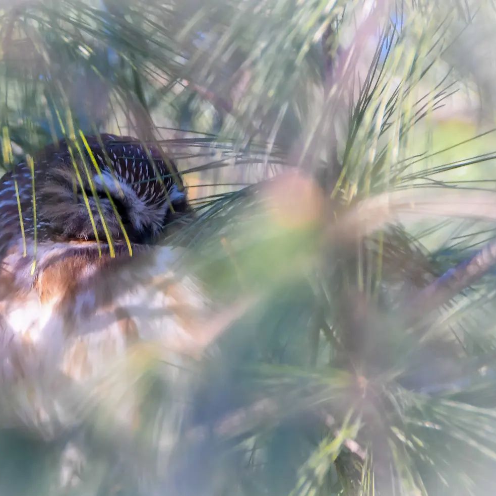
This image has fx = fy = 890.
### Tell me how far into the scene the owl sits, measured from the camera. I need it in centimeters.
35.2 cm

